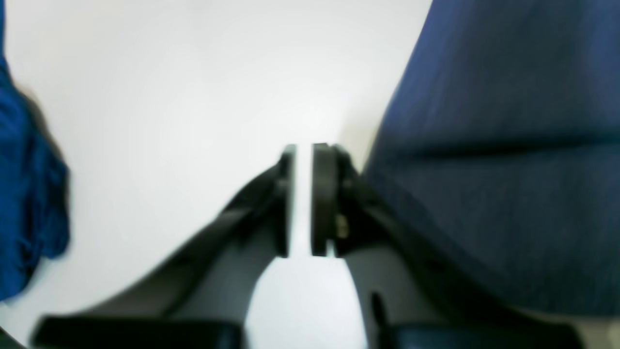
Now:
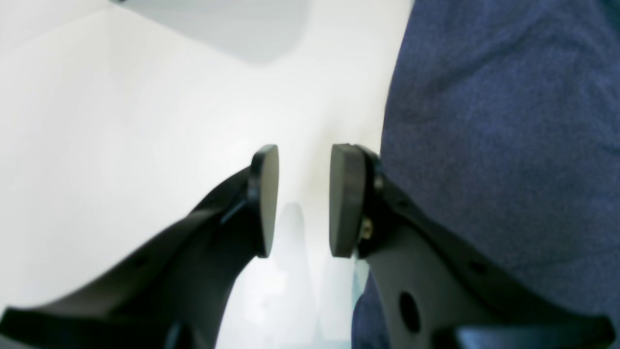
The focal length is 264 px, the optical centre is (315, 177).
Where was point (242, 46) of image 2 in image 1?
out of view
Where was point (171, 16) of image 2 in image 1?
out of view
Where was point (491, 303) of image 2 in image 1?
on the gripper
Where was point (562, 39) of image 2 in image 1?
out of view
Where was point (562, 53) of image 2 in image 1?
out of view
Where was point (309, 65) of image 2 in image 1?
out of view
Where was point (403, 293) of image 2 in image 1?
on the gripper
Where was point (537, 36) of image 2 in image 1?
out of view
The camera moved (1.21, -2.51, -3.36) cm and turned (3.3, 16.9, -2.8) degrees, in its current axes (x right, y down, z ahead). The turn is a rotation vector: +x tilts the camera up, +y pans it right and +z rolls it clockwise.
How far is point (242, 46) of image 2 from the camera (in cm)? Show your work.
Same point in image 1: out of view, so can't triangulate
Estimated depth ≈ 22.0 cm
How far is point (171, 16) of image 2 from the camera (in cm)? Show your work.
Same point in image 1: out of view, so can't triangulate
Estimated depth ≈ 23.1 cm
